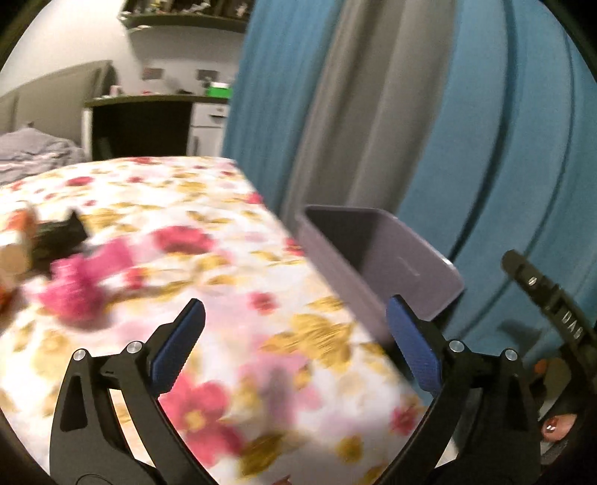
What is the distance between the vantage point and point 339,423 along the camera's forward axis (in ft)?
0.44

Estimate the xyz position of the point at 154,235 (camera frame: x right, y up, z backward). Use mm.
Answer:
(-188, 3, -262)

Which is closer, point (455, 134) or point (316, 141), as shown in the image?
point (455, 134)

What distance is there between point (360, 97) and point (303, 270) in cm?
37.8

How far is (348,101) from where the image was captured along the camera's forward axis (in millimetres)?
412

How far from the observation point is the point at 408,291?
1.305 feet

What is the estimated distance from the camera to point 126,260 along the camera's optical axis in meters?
0.21

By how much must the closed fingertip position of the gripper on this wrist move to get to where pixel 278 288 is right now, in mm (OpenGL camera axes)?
(-19, -22, -120)

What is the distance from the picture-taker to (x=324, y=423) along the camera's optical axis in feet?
0.44

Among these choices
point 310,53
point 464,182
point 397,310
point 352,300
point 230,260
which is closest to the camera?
point 397,310

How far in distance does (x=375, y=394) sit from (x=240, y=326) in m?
0.14

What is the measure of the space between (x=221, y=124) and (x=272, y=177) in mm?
827

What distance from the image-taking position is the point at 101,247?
21.0 cm

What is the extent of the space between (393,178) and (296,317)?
1.112 ft

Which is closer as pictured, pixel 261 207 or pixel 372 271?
pixel 261 207

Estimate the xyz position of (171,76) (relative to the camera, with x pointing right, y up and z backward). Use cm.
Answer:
(-97.4, 126.0, -123.5)

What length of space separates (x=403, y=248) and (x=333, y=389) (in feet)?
1.07

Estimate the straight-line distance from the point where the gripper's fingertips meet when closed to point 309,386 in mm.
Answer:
95

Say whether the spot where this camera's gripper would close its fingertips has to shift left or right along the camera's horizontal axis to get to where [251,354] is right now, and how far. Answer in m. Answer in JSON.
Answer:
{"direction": "left", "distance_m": 0.038}

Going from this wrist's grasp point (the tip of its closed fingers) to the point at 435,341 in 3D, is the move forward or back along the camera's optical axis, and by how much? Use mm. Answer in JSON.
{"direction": "back", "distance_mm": 62}

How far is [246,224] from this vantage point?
34.2cm

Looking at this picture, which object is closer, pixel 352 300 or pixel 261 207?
pixel 352 300

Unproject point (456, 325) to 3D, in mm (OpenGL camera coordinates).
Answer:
(276, -151, -297)

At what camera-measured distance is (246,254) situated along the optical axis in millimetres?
285

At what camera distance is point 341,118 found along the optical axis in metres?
0.43

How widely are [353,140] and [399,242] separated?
0.24 metres

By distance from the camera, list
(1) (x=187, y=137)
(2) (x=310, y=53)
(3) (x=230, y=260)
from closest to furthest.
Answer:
(3) (x=230, y=260)
(2) (x=310, y=53)
(1) (x=187, y=137)
